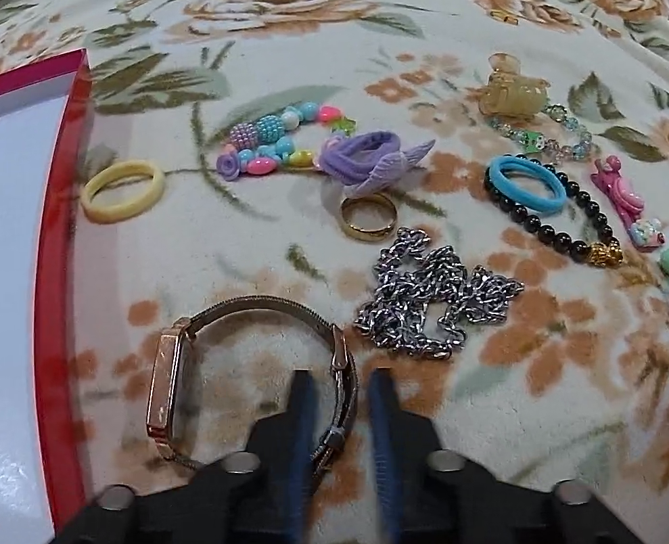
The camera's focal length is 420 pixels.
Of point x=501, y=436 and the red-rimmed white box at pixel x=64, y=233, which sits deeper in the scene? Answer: The red-rimmed white box at pixel x=64, y=233
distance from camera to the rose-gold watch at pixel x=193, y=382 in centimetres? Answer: 12.1 cm
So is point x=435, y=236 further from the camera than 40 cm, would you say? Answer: No
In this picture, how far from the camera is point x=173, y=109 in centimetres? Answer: 20.7 cm
